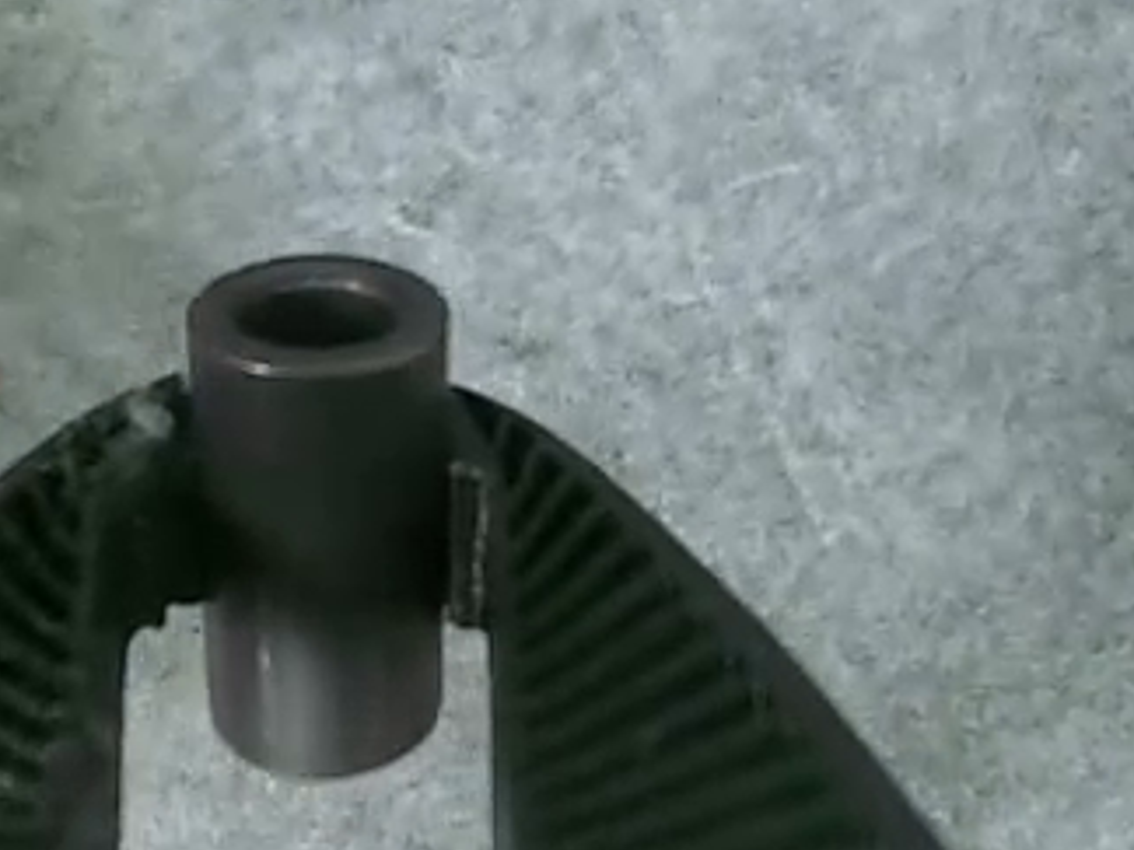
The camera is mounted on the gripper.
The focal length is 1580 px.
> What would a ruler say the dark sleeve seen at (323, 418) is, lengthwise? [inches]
1.7 inches.
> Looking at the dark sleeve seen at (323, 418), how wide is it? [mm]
19 millimeters.
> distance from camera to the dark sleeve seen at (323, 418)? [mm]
119 millimeters.
